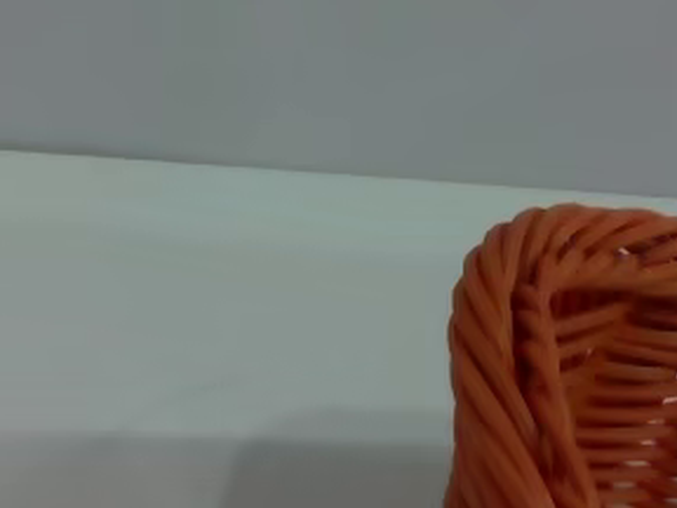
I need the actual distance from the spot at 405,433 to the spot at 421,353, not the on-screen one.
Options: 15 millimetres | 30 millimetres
30 millimetres
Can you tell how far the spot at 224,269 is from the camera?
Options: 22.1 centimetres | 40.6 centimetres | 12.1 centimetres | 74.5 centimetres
40.6 centimetres
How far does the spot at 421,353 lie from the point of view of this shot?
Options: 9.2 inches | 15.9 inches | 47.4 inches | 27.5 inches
15.9 inches
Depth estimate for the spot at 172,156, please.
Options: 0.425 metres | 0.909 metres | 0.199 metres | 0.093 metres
0.425 metres
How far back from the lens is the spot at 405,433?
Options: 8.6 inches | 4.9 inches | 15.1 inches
15.1 inches
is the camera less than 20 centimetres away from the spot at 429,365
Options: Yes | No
No
